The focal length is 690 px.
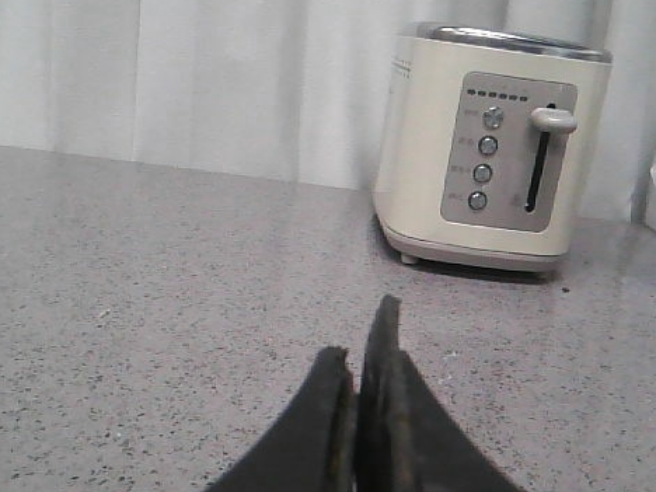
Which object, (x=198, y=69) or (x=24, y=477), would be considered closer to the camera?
(x=24, y=477)

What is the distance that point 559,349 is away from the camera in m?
0.41

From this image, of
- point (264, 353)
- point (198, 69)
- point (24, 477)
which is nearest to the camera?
point (24, 477)

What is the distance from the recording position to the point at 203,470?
27.4cm

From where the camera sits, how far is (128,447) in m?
0.28

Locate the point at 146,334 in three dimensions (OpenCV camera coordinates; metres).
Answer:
(-0.097, 0.047, 0.379)

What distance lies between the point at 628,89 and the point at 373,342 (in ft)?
2.26

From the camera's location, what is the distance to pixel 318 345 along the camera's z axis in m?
0.39

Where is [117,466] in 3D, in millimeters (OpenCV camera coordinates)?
(-80, 84, 272)

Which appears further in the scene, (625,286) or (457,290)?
(625,286)

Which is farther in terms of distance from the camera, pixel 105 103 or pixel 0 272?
pixel 105 103

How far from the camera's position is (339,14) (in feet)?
2.34

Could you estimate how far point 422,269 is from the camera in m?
0.53

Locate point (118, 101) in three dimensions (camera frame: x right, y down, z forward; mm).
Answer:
(-219, -151, 742)

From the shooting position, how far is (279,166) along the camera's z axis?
76.3cm

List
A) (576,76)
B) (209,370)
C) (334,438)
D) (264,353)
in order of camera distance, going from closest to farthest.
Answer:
(334,438) → (209,370) → (264,353) → (576,76)

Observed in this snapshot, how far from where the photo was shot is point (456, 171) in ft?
1.61

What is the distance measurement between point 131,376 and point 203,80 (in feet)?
1.52

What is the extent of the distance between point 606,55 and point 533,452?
0.31 metres

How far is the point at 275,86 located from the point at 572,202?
0.36 metres

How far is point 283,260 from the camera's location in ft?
1.70

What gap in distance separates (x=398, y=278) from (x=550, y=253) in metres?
0.12

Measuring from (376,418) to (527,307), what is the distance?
405 mm
